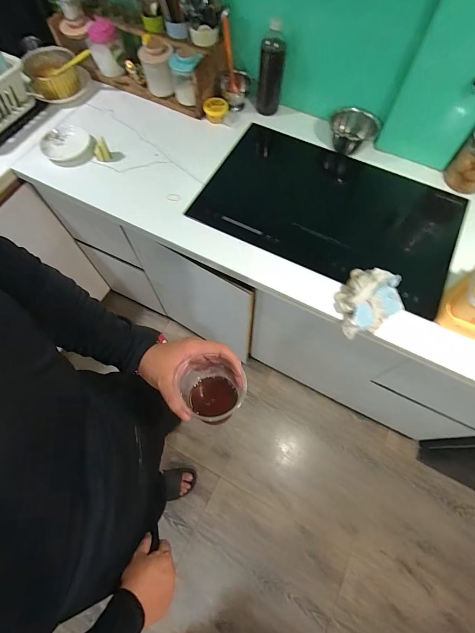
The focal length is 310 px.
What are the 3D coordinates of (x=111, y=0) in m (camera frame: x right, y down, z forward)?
(-0.420, -1.053, 1.036)

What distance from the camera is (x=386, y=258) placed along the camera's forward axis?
1.31m

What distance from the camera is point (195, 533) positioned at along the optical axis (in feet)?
4.50

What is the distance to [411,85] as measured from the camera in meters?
0.88

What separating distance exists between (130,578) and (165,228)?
0.80 m

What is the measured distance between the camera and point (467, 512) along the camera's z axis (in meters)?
1.40

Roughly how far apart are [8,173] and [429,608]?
7.416 ft

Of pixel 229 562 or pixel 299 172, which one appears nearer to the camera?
pixel 299 172

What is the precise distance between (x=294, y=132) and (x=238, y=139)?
0.20 meters

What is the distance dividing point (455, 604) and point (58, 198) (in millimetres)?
2186

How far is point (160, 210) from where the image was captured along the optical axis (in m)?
0.93

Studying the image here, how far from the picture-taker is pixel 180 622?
1.27 meters

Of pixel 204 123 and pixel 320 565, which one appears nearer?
pixel 204 123

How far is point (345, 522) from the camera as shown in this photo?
1.36 metres

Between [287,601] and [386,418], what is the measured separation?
2.838ft

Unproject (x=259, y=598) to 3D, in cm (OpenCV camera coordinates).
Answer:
(8.9, 114.6, 126.1)

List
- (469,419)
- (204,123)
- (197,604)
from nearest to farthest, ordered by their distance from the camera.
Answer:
(469,419)
(204,123)
(197,604)

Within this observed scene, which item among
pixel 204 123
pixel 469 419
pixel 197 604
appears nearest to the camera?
pixel 469 419

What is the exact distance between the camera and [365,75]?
1028 millimetres

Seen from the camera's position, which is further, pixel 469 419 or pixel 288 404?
pixel 288 404

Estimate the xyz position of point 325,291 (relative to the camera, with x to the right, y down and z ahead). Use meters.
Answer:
(0.228, -0.063, 0.800)

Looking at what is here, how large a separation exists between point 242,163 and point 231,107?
20.1cm

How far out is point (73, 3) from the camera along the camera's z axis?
1.11m
